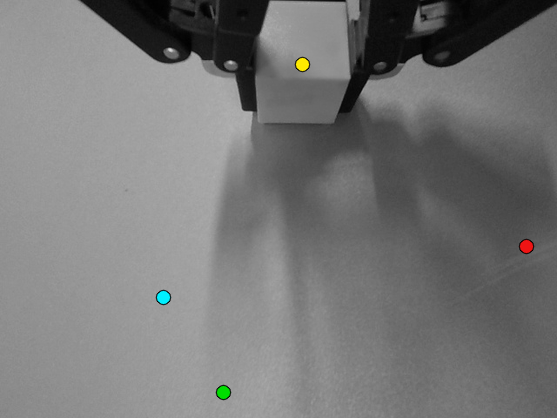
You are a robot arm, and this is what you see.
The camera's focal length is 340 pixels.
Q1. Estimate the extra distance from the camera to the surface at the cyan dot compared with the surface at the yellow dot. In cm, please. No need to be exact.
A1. 3 centimetres

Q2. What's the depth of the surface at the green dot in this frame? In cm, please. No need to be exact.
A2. 13 centimetres

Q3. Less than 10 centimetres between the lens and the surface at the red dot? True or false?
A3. false

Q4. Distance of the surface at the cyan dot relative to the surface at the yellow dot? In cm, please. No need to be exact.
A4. 11 centimetres

